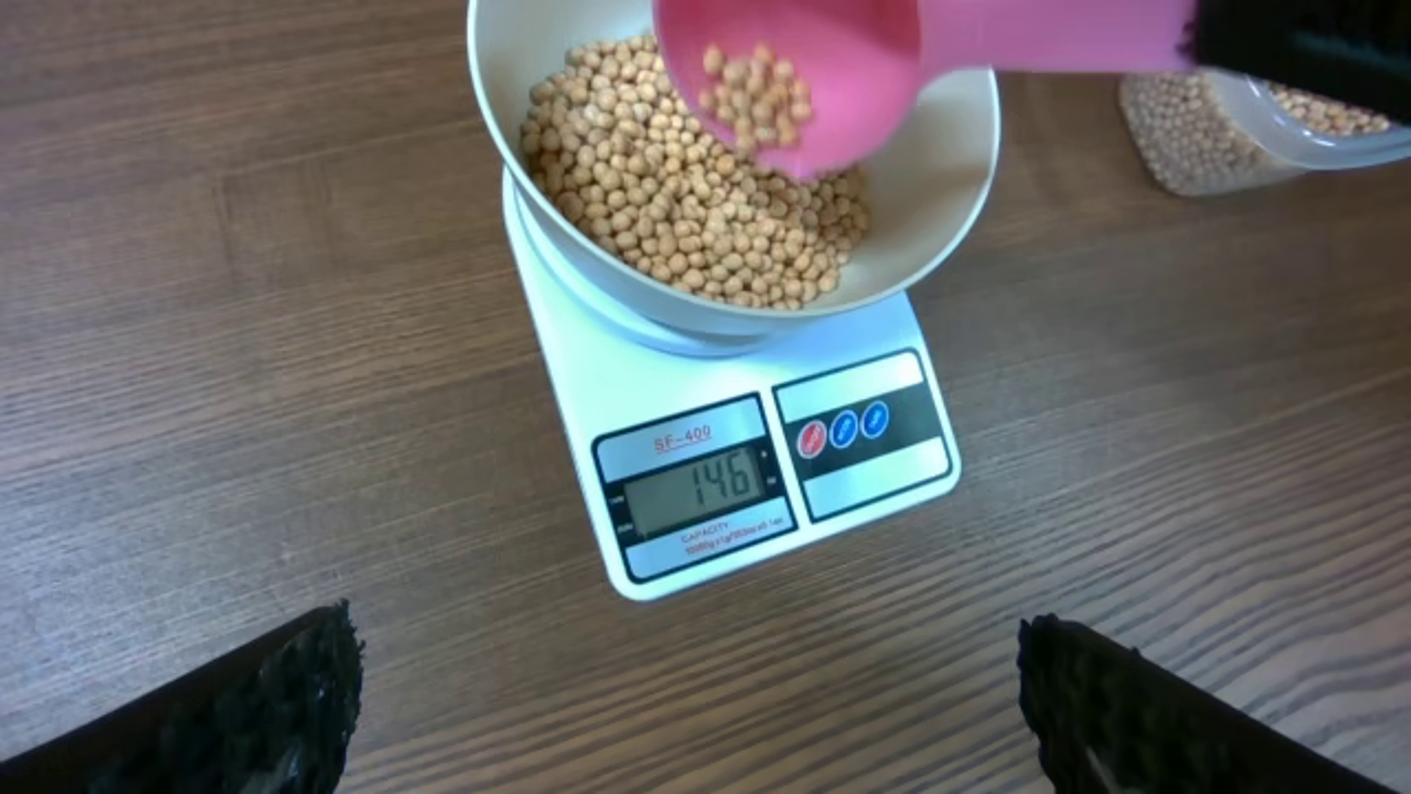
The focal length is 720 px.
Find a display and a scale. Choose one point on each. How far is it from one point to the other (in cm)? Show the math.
Display: pixel (677, 495), depth ≈ 26.6 cm
Scale: pixel (757, 442), depth ≈ 27.5 cm
Difference in the image plane ≈ 3.6 cm
Depth difference = 27.5 − 26.6 = 0.9 cm
Total distance = √(difference in the image plane² + depth difference²) = √(3.6² + 0.9²) = 3.7 cm
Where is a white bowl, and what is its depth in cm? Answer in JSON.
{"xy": [929, 173], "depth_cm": 25.4}
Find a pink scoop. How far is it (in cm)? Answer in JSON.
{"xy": [869, 47], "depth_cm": 18.5}
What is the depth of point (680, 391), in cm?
26.9
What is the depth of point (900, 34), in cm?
17.3
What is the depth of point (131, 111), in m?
0.271
